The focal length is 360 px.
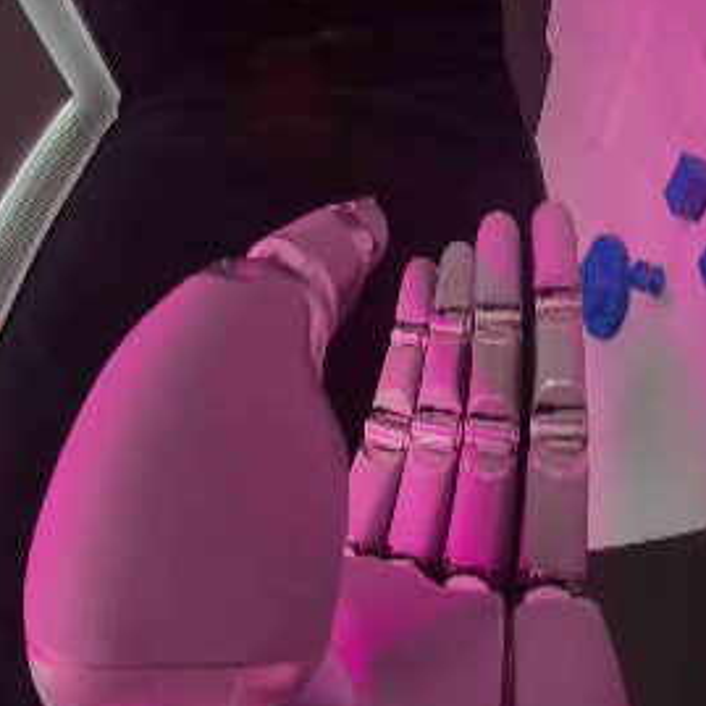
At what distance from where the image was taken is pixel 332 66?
42.59 inches

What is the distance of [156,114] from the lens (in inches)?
48.15

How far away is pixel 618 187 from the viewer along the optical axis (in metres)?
0.203

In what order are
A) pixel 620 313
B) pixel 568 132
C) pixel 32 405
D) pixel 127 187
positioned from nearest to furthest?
pixel 620 313 → pixel 568 132 → pixel 32 405 → pixel 127 187

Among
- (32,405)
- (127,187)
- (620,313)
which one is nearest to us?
(620,313)

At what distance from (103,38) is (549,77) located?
6.279 ft

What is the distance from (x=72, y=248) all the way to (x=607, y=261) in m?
1.496

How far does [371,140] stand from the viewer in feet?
3.032

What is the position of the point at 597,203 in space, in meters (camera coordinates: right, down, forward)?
(0.199, -0.094, 0.240)

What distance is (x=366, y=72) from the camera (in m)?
1.041

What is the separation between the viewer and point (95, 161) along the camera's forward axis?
1.210 m

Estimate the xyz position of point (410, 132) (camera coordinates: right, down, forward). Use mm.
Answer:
(170, -491, 912)

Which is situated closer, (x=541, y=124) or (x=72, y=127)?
(x=541, y=124)

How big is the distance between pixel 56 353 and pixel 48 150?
815mm

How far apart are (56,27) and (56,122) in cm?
38.0

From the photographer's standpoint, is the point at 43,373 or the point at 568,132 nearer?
the point at 568,132

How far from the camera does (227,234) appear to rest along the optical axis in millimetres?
889

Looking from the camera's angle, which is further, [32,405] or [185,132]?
[185,132]

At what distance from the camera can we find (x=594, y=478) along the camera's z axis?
23.1 centimetres

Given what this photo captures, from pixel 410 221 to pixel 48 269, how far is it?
1325mm

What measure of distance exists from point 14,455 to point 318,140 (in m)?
1.268

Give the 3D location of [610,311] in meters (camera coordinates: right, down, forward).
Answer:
(0.178, -0.022, 0.208)

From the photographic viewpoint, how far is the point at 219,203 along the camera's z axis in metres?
0.940
